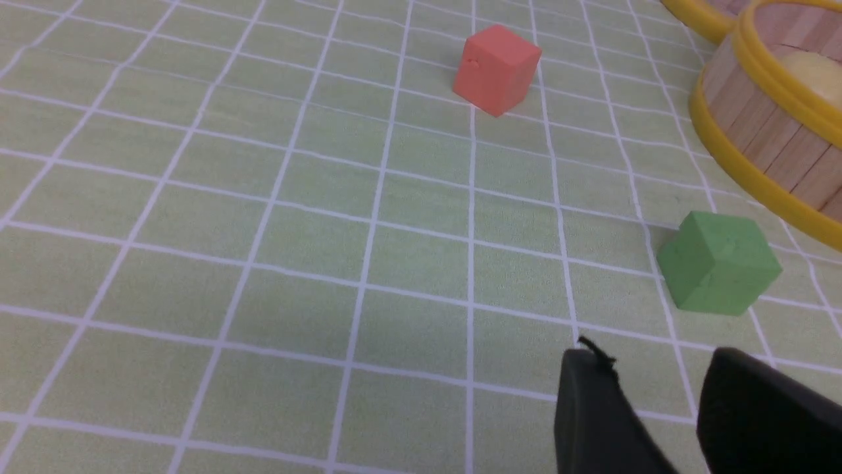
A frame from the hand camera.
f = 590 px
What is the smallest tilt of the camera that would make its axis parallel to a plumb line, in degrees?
about 46 degrees
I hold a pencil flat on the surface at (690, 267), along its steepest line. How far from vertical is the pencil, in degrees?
about 1 degree
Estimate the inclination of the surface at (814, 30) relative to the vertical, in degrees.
about 5 degrees
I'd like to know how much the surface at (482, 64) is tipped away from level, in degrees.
about 90 degrees
